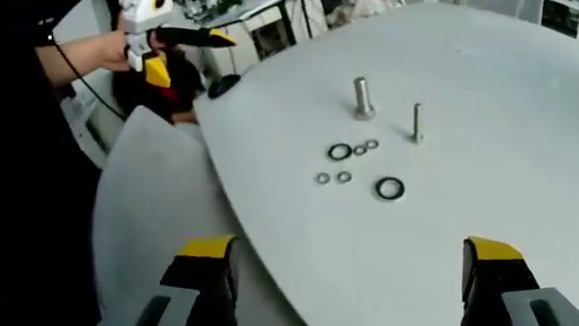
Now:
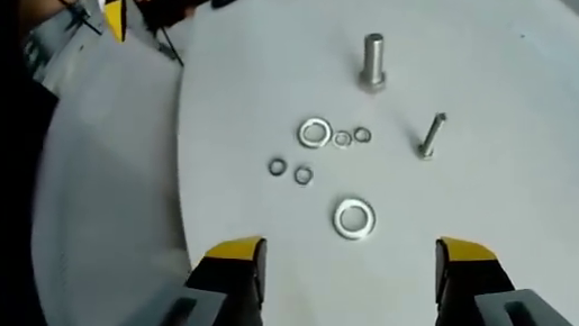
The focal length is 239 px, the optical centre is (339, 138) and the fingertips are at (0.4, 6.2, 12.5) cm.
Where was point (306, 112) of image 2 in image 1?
[327, 143]
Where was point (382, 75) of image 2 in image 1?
[371, 107]
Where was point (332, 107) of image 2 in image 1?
[343, 135]
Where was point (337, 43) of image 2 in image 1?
[329, 95]
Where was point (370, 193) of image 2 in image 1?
[394, 173]
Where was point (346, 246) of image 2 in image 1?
[391, 206]
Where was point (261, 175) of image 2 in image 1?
[312, 187]
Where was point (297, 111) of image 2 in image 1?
[321, 144]
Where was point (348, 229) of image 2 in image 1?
[387, 196]
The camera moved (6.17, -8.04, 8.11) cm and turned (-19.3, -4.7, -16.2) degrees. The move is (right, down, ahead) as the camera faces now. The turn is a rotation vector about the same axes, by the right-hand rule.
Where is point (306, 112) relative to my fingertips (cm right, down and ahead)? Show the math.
In image 1: (327, 143)
Lens distortion: small
Without the rotation = (327, 143) rotated by (19.3, 4.7, 16.2) degrees = (357, 60)
Disparity in y = 60 - 112 = -52 px
Pixels from centre = 60 - 138 = -78 px
Depth = (focal length · move down - pixels from centre · move ahead) / disparity = (239 · (-8.04) - (-78) · 8.11) / (-52) = (-1921.56 - (-632.58)) / (-52) = -1288.98 / (-52) = 24.8 cm
Right of the camera = (x - centre x) · depth / focal length = (306 - 339) · 24.8 / 239 = -3.4 cm
Down from the camera = (y - centre y) · depth / focal length = (112 - 138) · 24.8 / 239 = -2.7 cm
Offset = (right, down, depth) - fingertips = (-3.4, -2.7, 24.8) - (0.4, 6.2, 12.5) = (-3.8, -8.9, 12.3) cm
Between the fingers? no
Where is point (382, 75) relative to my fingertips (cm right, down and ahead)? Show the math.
In image 1: (371, 107)
Lens distortion: small
Without the rotation = (371, 107) rotated by (19.3, 4.7, 16.2) degrees = (416, 33)
Disparity in y = 33 - 75 = -42 px
Pixels from centre = 33 - 138 = -105 px
Depth = (focal length · move down - pixels from centre · move ahead) / disparity = (239 · (-8.04) - (-105) · 8.11) / (-42) = (-1921.56 - (-851.55)) / (-42) = -1070.01 / (-42) = 25.5 cm
Right of the camera ≈ 4.8 cm
Down from the camera ≈ -6.9 cm
Offset = (right, down, depth) - fingertips = (4.8, -6.9, 25.5) - (0.4, 6.2, 12.5) = (4.4, -13.1, 13.0) cm
Between the fingers? no
